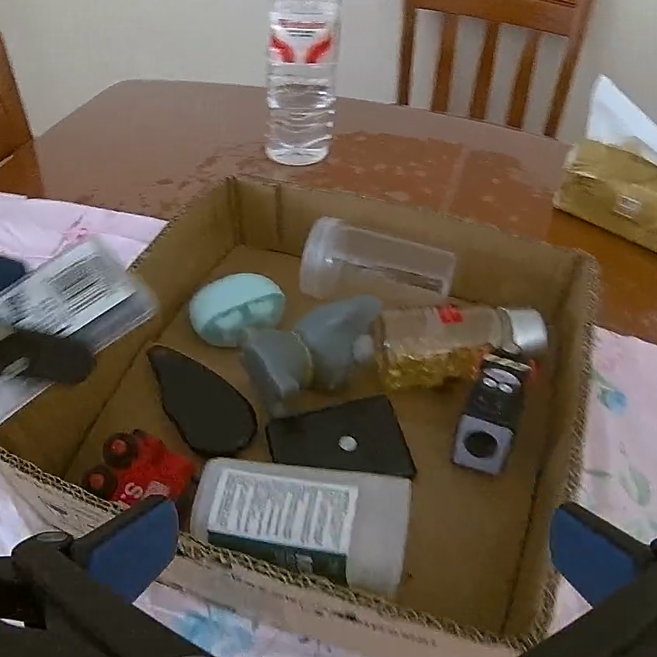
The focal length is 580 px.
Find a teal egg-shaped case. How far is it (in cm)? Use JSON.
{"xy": [238, 308], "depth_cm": 33.5}
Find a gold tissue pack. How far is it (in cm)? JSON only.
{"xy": [627, 203], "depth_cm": 44.6}
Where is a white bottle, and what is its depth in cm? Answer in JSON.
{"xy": [300, 518], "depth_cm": 21.0}
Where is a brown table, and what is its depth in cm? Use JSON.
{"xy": [137, 126], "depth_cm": 56.8}
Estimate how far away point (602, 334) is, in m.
0.39
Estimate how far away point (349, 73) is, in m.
1.21
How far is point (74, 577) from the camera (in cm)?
7.3
